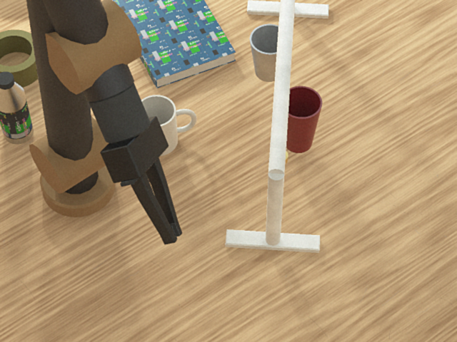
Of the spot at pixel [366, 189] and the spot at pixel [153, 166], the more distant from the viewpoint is the spot at pixel [366, 189].
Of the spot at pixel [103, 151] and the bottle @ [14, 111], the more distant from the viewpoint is the bottle @ [14, 111].
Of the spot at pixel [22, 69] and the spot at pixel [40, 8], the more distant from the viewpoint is the spot at pixel [22, 69].
